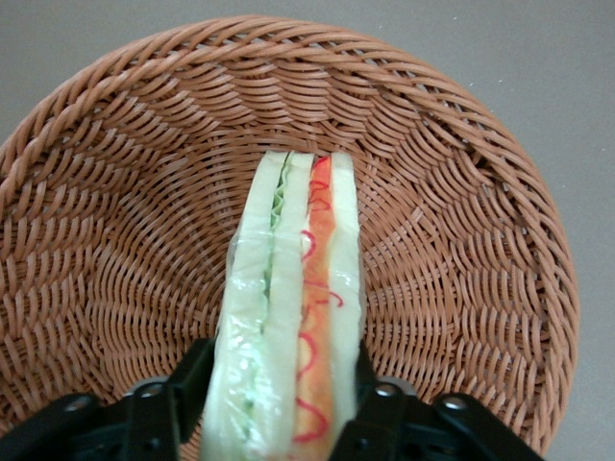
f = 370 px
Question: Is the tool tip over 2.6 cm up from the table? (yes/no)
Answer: yes

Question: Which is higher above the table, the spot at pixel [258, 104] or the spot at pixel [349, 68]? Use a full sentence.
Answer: Of the spot at pixel [258, 104] and the spot at pixel [349, 68], the spot at pixel [349, 68] is higher.

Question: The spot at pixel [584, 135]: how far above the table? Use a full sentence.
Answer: Measured up from the table, the spot at pixel [584, 135] is at 0.0 cm.

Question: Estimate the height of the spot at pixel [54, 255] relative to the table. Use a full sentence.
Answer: Relative to the table, the height of the spot at pixel [54, 255] is 2.4 cm.

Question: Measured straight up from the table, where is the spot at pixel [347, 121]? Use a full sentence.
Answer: Relative to the table, the height of the spot at pixel [347, 121] is 1.9 cm.

